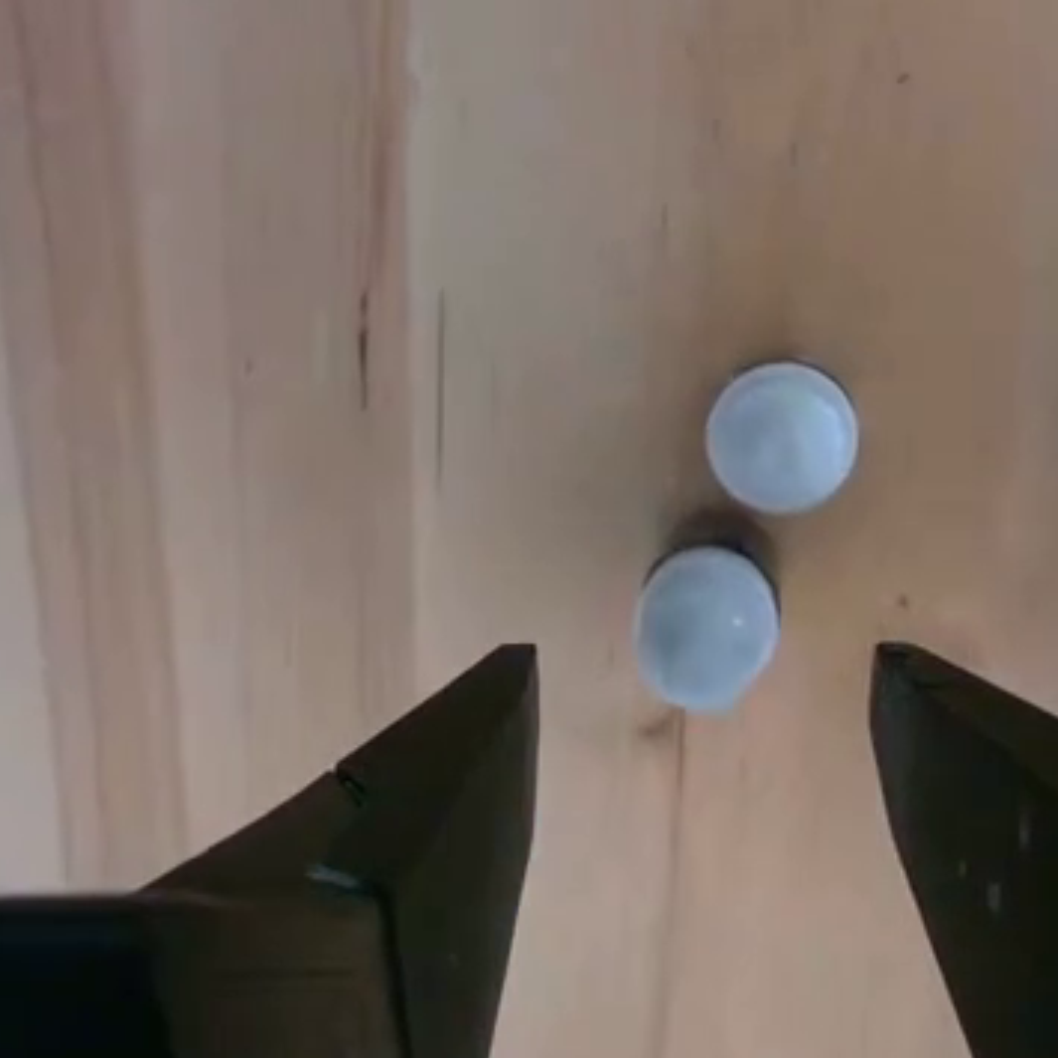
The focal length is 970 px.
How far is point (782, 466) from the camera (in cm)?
10.6
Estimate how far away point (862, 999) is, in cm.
16.2
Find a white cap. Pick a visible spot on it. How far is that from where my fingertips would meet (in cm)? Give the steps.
Where the fingertips would meet: pixel (726, 702), depth ≈ 10.9 cm
White cap: pixel (779, 430), depth ≈ 10.6 cm
Ahead = object depth - fingertip depth = 10.6 - 10.9 = -0.3 cm
Right of the fingertips ≈ 0.5 cm
Down from the fingertips ≈ -3.0 cm
Distance = √(ahead² + right² + down²) = √((-0.3)² + 0.5² + (-3.0)²) = 3.1 cm
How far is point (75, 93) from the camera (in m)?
0.149
